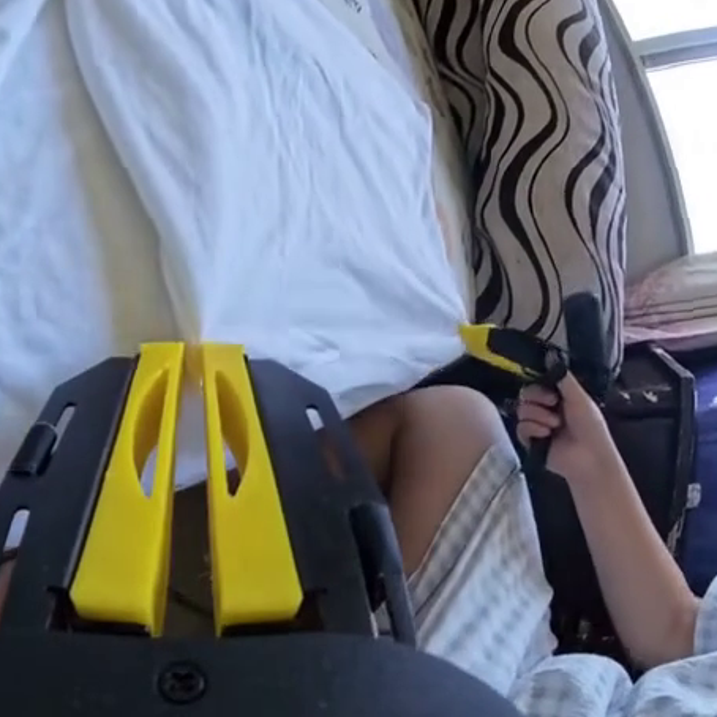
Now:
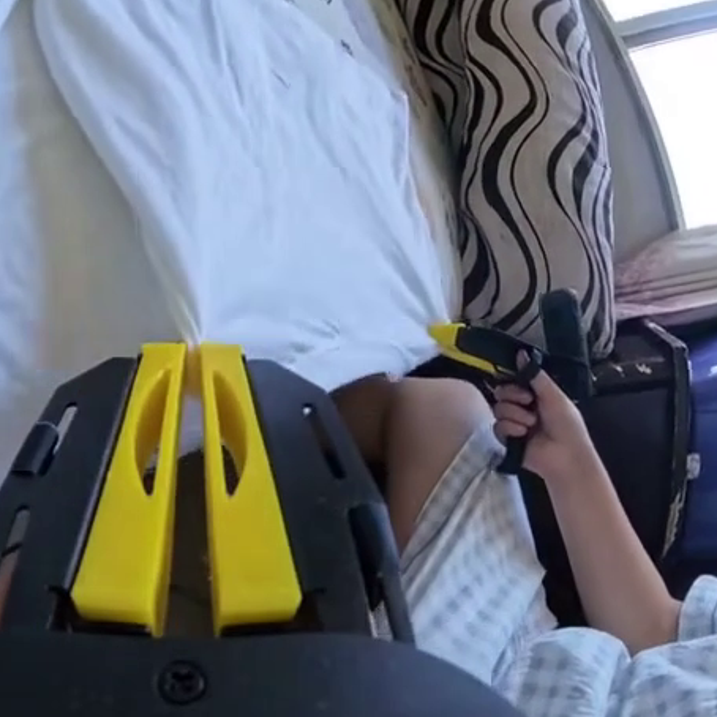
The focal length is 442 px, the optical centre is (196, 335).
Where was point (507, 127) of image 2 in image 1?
[528, 145]
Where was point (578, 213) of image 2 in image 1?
[593, 237]
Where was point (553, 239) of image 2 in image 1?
[567, 261]
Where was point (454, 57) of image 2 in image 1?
[474, 70]
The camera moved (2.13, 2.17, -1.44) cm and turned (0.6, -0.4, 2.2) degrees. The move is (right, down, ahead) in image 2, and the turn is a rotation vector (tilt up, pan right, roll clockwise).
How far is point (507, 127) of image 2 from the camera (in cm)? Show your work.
In image 1: (528, 145)
Lens distortion: too large to triangulate
Depth by eye: about 65.1 cm
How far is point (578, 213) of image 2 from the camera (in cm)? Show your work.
In image 1: (593, 237)
Lens distortion: too large to triangulate
Depth by eye: about 61.9 cm
